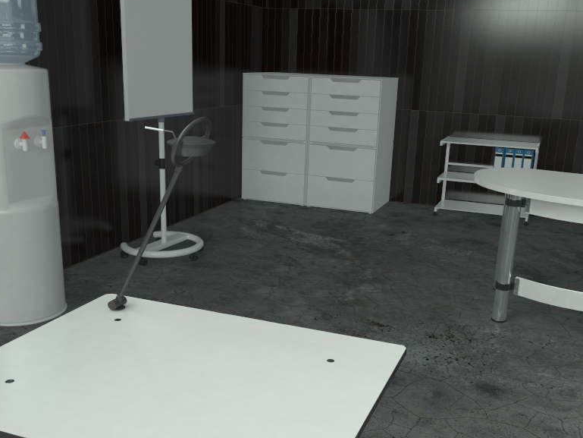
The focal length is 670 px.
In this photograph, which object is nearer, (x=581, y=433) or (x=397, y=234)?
(x=581, y=433)

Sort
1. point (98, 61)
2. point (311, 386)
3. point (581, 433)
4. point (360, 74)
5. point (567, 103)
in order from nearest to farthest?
point (311, 386) → point (581, 433) → point (98, 61) → point (567, 103) → point (360, 74)

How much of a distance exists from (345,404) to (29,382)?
0.68 metres

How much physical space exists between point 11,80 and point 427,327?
233 centimetres

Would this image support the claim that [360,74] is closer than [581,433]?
No

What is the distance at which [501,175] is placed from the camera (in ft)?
12.0

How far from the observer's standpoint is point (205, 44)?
5.50 m

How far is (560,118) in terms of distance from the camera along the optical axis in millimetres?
5713

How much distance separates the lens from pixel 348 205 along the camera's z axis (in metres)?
6.00

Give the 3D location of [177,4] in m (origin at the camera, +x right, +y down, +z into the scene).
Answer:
(-0.73, -1.36, 4.29)

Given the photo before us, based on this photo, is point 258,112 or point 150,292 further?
point 258,112

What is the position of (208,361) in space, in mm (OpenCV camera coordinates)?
(-193, 333, 1576)

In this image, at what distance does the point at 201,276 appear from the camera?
13.7 ft

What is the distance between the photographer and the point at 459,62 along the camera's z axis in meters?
5.93

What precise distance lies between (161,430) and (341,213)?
469 cm

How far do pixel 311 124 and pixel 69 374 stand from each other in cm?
465

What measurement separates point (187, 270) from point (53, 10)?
172 centimetres

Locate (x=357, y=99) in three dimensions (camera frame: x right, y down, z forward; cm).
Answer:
(57, -102, 574)

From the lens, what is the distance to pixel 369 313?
365 centimetres

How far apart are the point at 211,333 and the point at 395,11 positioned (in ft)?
16.3

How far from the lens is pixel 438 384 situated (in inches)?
113

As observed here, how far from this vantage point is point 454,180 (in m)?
5.77

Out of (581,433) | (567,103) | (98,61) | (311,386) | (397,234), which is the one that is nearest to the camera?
(311,386)
